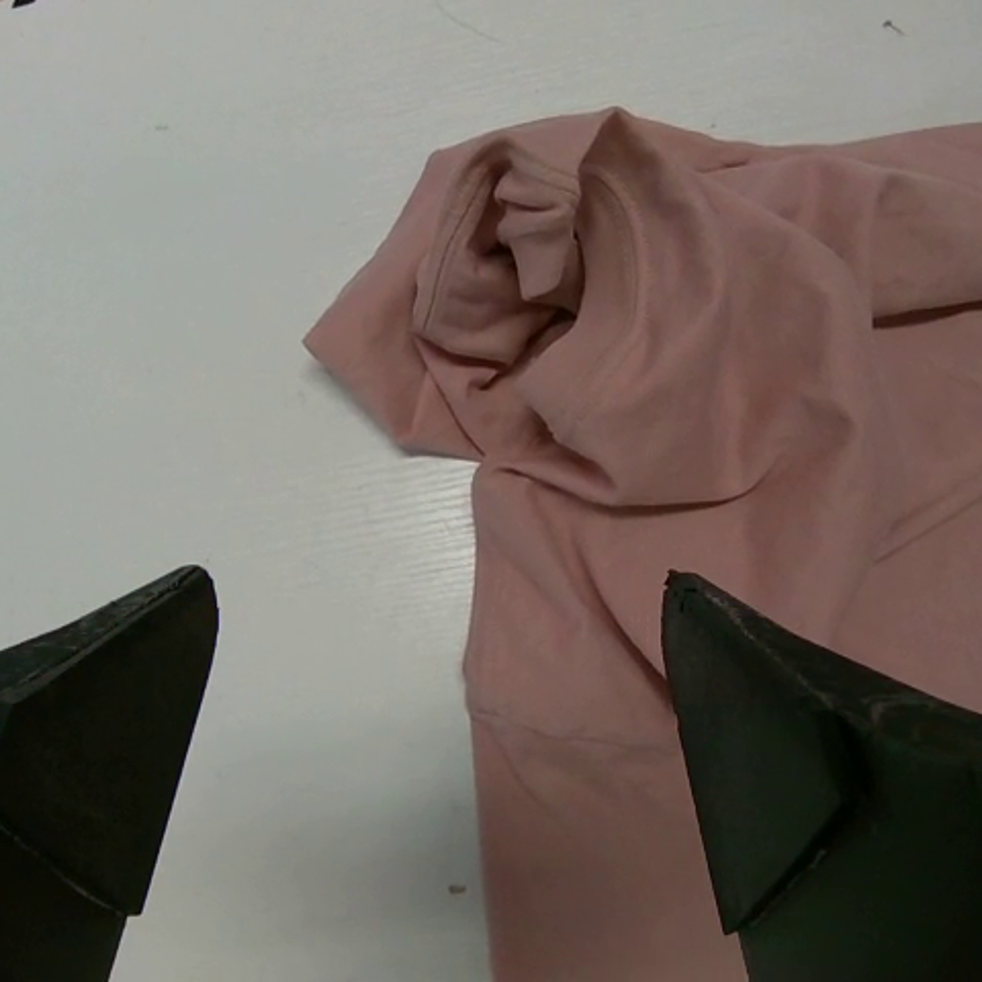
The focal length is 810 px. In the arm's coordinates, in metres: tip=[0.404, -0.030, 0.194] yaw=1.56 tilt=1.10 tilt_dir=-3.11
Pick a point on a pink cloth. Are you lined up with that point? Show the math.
Pink cloth: at (817, 379)
Going straight down, the gripper lands at: (497, 635)
Error right in the picture ≈ 0.118 m
Error up in the picture ≈ 0.086 m
Picture right, in the arm's axes = (cos(yaw), sin(yaw)) = (cos(1.56), sin(1.56)) = (0.011, 1.000)
Picture up, in the arm's axes = (-sin(yaw), cos(yaw)) = (-1.000, 0.011)
Move = error right × picture right + error up × picture up = 0.118 × (0.011, 1.000) + 0.086 × (-1.000, 0.011) = (-0.085, 0.119) m
Goal = tip + move = (0.404, -0.030) + (-0.085, 0.119) = (0.319, 0.089) m
Length of the move = √((-0.085)² + 0.119²) = 0.146 m
Lined up (within 0.02 m)? 0.146 ≥ 0.02, so no
